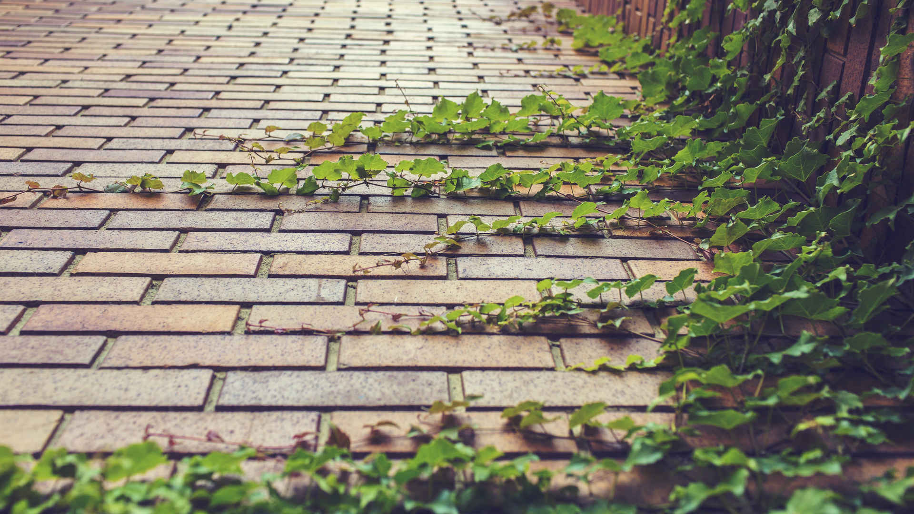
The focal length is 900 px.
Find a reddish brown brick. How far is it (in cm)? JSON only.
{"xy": [132, 319], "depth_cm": 86.4}
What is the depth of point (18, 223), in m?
1.020
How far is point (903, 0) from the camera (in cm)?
94.0
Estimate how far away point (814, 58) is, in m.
1.108
